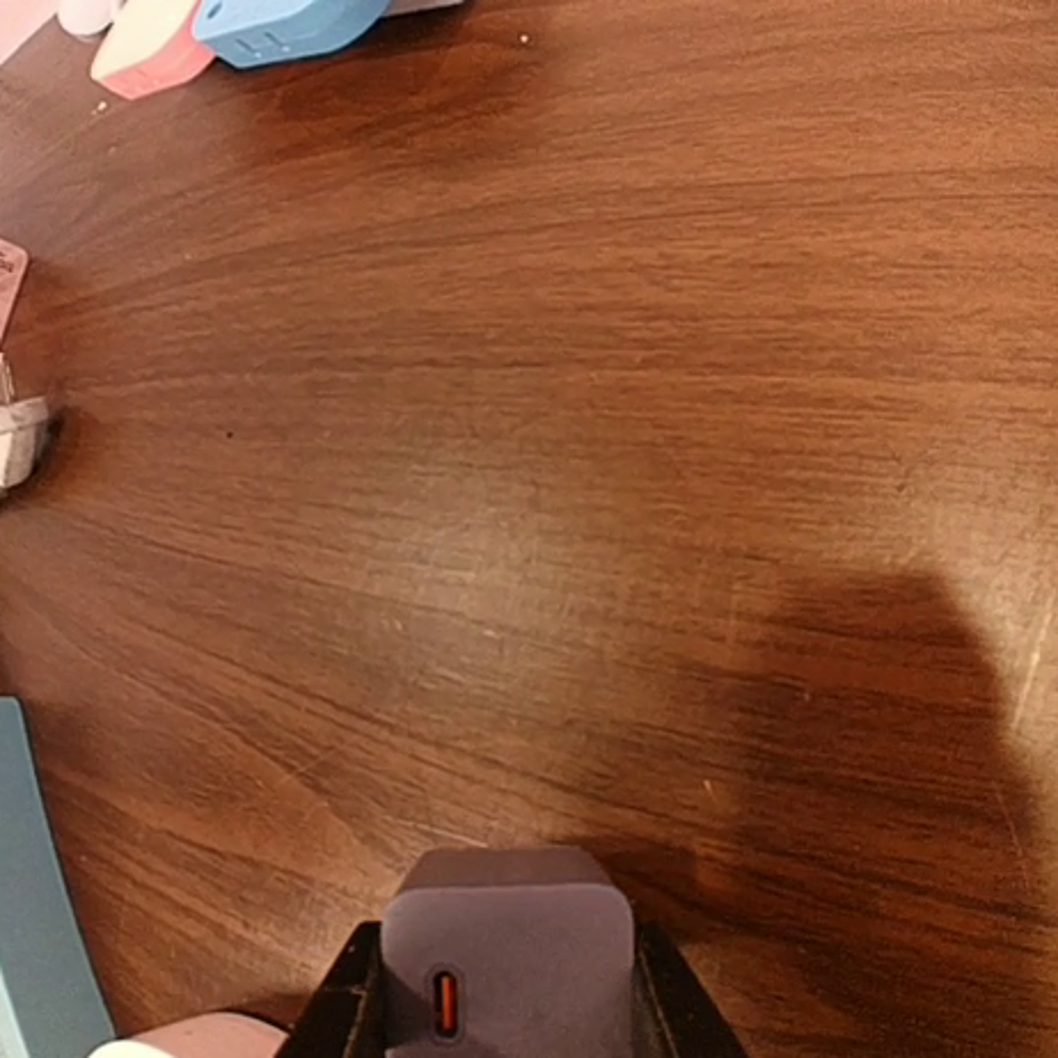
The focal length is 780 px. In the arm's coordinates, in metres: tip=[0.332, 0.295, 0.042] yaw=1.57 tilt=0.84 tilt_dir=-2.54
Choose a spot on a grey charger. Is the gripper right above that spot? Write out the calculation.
Grey charger: pixel (504, 944)
Going straight down, the gripper lands at: (504, 960)
Gap right in the picture ≈ 0.009 m
Gap up in the picture ≈ 0.007 m
Picture right, in the arm's axes = (cos(yaw), sin(yaw)) = (cos(1.57), sin(1.57)) = (0.001, 1.000)
Picture up, in the arm's axes = (-sin(yaw), cos(yaw)) = (-1.000, 0.001)
Move = gap right × picture right + gap up × picture up = 0.009 × (0.001, 1.000) + 0.007 × (-1.000, 0.001) = (-0.007, 0.009) m
Target = tip + move = (0.332, 0.295) + (-0.007, 0.009) = (0.325, 0.304) m
Distance to move = √((-0.007)² + 0.009²) = 0.011 m
Lined up (within 0.02 m)? 0.011 < 0.02, so yes
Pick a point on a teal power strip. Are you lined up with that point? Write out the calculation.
Teal power strip: pixel (35, 1013)
Going straight down, the gripper lands at: (504, 960)
Gap right in the picture ≈ -0.158 m
Gap up in the picture ≈ -0.054 m
Picture right, in the arm's axes = (cos(yaw), sin(yaw)) = (cos(1.57), sin(1.57)) = (0.001, 1.000)
Picture up, in the arm's axes = (-sin(yaw), cos(yaw)) = (-1.000, 0.001)
Move = gap right × picture right + gap up × picture up = -0.158 × (0.001, 1.000) + (-0.054) × (-1.000, 0.001) = (0.054, -0.158) m
Target = tip + move = (0.332, 0.295) + (0.054, -0.158) = (0.386, 0.137) m
Distance to move = √(0.054² + (-0.158)²) = 0.167 m
Lined up (within 0.02 m)? 0.167 ≥ 0.02, so no
